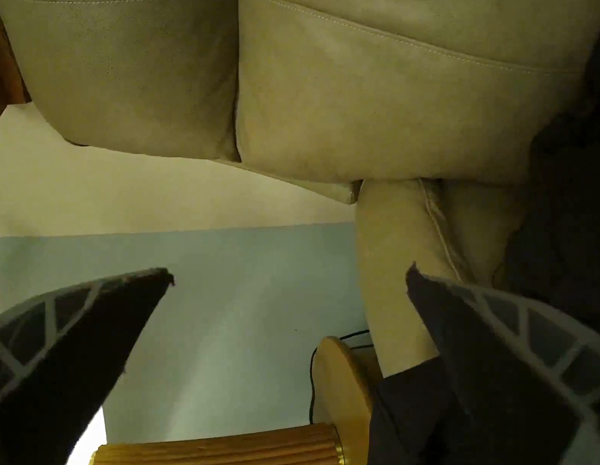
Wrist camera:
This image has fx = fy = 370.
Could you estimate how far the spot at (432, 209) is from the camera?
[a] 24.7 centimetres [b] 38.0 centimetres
[b]
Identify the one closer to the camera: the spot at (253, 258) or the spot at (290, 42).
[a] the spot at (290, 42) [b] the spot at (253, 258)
[a]
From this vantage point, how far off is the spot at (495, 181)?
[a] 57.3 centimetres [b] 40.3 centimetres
[b]
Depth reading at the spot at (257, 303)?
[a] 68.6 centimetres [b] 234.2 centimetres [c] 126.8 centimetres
[c]
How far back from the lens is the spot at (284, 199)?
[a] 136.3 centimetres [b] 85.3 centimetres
[a]
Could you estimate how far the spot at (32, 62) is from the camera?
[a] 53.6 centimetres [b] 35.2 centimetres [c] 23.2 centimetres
[b]
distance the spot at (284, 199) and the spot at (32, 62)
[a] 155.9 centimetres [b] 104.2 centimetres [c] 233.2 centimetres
[b]
